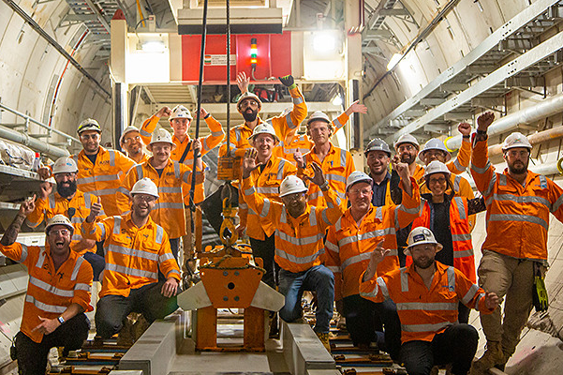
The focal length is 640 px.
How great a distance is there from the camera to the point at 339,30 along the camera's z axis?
8.75 m

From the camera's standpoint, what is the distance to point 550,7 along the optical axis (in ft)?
18.6

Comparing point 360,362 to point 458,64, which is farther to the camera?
point 458,64

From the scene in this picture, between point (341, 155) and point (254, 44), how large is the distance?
3258 mm

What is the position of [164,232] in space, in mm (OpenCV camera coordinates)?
(-1041, 395, 5680)

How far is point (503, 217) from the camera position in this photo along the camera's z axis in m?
5.50

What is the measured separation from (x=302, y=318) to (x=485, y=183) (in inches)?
77.4

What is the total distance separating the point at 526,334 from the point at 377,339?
1.60m

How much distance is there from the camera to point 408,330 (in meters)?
4.83

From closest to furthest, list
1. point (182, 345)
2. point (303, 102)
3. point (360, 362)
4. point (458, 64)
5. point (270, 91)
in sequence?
point (360, 362) < point (182, 345) < point (303, 102) < point (458, 64) < point (270, 91)

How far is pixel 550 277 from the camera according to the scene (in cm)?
621

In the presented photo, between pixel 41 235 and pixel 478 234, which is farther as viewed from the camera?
pixel 478 234

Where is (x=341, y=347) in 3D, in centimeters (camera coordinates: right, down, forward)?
(47, 126, 511)

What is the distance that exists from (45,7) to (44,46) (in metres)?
0.84

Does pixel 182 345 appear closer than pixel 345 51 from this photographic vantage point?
Yes

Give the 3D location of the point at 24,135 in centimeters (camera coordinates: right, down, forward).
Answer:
(-379, -77, 936)

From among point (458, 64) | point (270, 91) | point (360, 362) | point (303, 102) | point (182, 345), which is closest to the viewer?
point (360, 362)

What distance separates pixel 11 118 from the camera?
9.60 m

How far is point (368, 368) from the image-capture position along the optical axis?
14.9 feet

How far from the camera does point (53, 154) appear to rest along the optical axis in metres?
11.0

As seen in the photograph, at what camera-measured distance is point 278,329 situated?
584 centimetres

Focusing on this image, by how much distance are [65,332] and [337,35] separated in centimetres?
544

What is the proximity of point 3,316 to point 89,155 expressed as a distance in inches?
95.9
